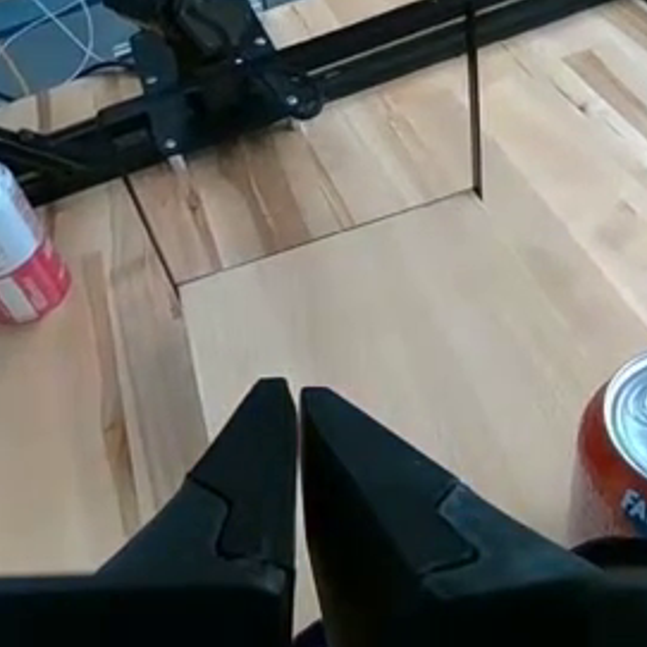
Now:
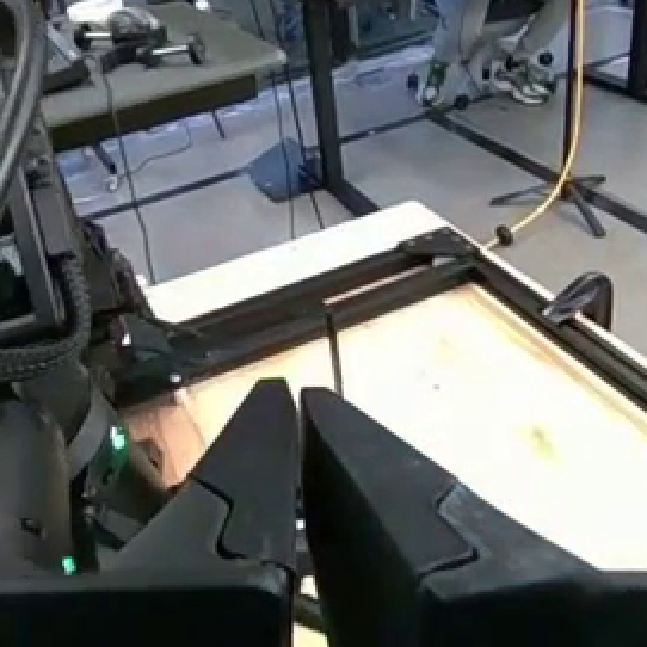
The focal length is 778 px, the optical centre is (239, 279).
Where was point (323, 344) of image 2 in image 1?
[460, 62]
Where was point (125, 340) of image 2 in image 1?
[238, 61]
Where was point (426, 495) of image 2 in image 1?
on the gripper
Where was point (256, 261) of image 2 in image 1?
out of view
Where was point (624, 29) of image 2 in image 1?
out of view
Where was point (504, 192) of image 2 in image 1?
out of view
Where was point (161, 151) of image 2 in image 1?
out of view
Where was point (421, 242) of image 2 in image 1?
out of view
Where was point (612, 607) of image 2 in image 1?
on the gripper
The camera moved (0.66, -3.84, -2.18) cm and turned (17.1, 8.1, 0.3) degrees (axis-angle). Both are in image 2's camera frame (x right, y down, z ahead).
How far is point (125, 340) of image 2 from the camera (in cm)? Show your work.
In image 1: (238, 61)
Lens distortion: small
Without the rotation = (238, 61) rotated by (-17.1, -8.1, -0.3) degrees = (128, 298)
Parallax in y = 298 - 340 = -42 px
Pixels from centre = 298 - 279 = 19 px
Depth = (focal length * move down - pixels from centre * move ahead) / parallax = (778 * (-3.84) - 19 * (-2.18)) / (-42) = (-2987.52 - (-41.42)) / (-42) = -2946.1 / (-42) = 70.1 cm
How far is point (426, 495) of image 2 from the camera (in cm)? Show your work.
In image 1: it moves with the camera, so can't triangulate
Depth ~ 7.2 cm
